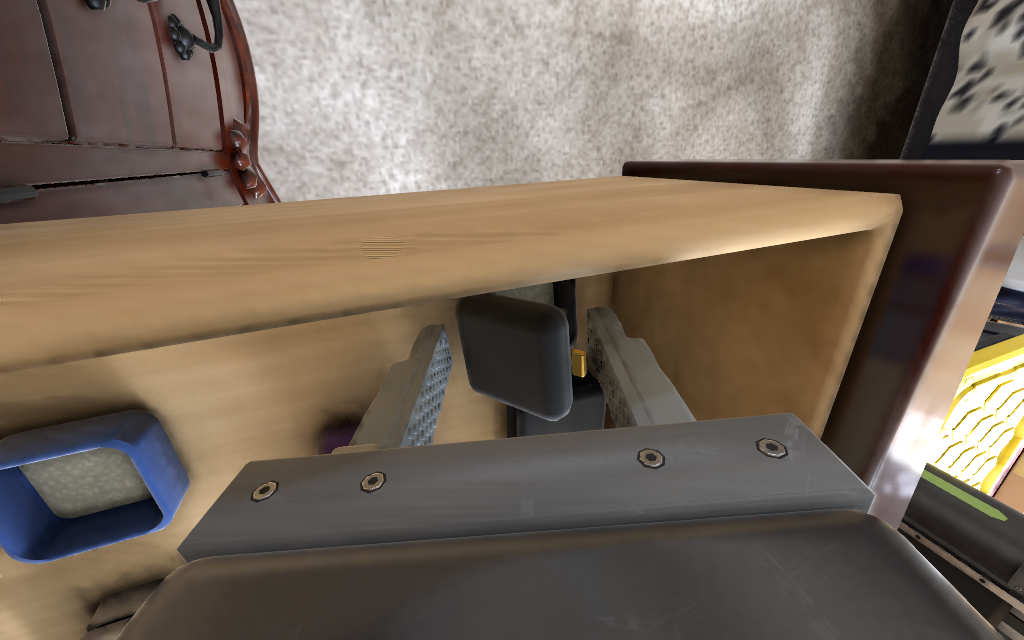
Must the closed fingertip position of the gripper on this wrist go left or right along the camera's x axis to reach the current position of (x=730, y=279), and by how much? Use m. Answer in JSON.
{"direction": "right", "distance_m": 0.077}

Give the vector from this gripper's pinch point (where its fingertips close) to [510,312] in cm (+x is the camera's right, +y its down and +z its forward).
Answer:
(-0.3, -1.0, -3.3)

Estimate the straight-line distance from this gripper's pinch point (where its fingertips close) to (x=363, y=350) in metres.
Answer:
0.071

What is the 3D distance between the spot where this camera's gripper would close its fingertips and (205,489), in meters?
0.158

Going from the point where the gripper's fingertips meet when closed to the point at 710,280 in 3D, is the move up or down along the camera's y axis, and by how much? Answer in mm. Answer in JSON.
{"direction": "up", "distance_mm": 22}

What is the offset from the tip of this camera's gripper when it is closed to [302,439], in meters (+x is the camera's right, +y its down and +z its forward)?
(-0.101, 0.049, 0.016)

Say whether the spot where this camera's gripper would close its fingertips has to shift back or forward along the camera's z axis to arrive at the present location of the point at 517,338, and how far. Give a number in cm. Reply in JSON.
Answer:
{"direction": "back", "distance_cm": 3.3}

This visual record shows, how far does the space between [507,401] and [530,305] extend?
1.67 inches

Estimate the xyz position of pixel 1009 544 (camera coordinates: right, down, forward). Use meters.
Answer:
(0.574, 0.259, 0.438)

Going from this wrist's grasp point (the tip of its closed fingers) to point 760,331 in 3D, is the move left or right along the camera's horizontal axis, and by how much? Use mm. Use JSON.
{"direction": "right", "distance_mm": 83}

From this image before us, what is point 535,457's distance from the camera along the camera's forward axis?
2.78 inches

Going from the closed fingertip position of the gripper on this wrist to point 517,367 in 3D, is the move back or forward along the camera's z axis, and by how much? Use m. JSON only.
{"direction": "back", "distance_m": 0.027}

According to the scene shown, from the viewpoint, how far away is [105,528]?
0.149 m

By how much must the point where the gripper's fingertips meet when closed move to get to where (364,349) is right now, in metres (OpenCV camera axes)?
(-0.070, 0.007, 0.010)

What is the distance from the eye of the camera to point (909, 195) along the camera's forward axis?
9.4 centimetres

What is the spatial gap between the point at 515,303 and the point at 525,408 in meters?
0.041

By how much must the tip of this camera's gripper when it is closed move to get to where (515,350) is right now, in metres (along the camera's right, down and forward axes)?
(-0.001, 0.004, -0.030)

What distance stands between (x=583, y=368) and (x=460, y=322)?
49 mm

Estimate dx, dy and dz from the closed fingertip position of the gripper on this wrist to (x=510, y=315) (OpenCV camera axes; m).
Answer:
(-0.003, -0.009, -0.033)

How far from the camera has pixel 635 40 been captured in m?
0.952
